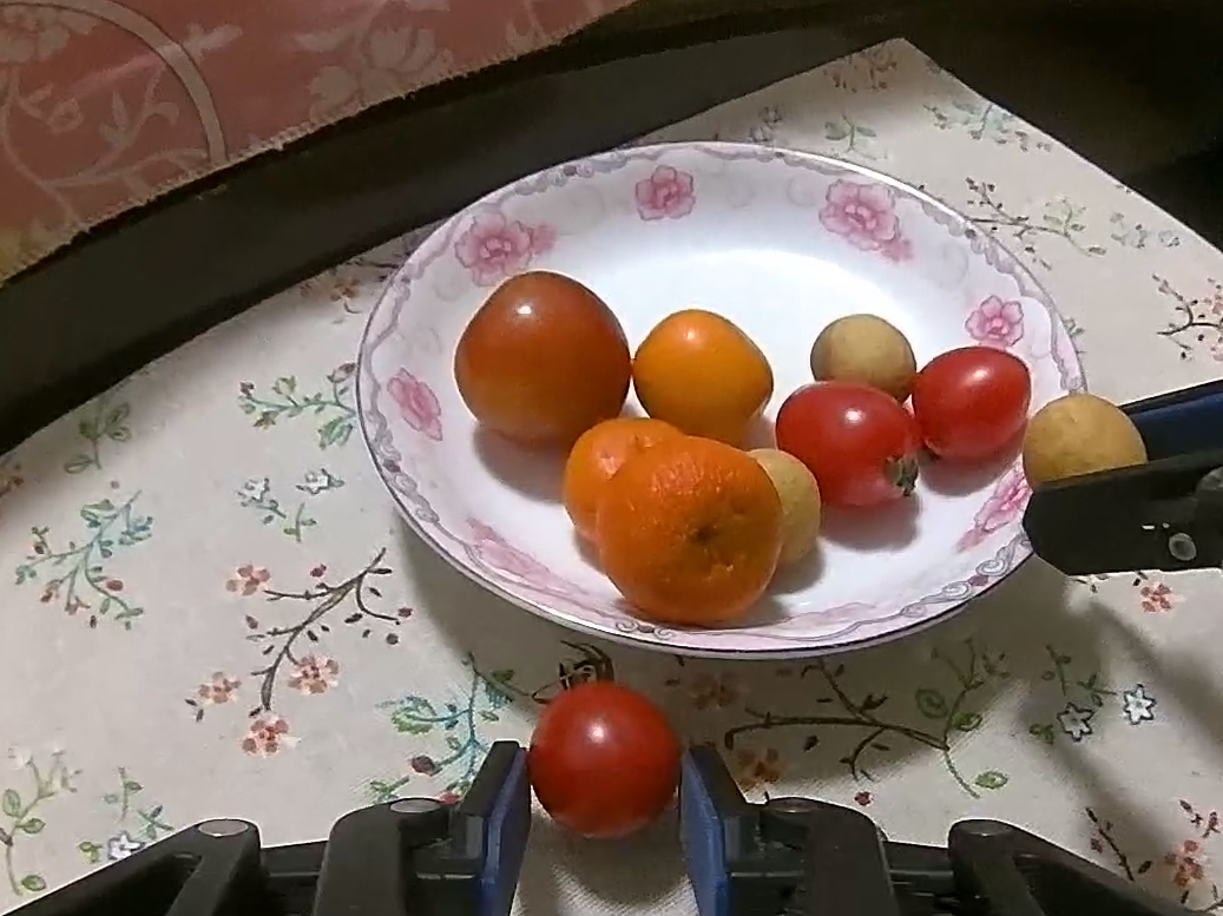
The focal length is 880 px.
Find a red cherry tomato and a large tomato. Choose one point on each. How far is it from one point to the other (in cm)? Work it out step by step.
Red cherry tomato: pixel (605, 757), depth ≈ 14.1 cm
Large tomato: pixel (541, 351), depth ≈ 19.1 cm
Offset in the image plane ≈ 7.9 cm
Depth offset = 19.1 − 14.1 = 5.0 cm
Total distance = √(offset in the image plane² + depth offset²) = √(7.9² + 5.0²) = 9.3 cm
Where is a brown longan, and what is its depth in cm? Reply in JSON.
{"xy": [1080, 439], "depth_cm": 14.2}
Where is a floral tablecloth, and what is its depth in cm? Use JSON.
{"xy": [21, 617], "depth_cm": 20.2}
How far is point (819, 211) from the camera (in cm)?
24.8
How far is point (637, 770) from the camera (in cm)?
14.2
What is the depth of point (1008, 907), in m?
0.075
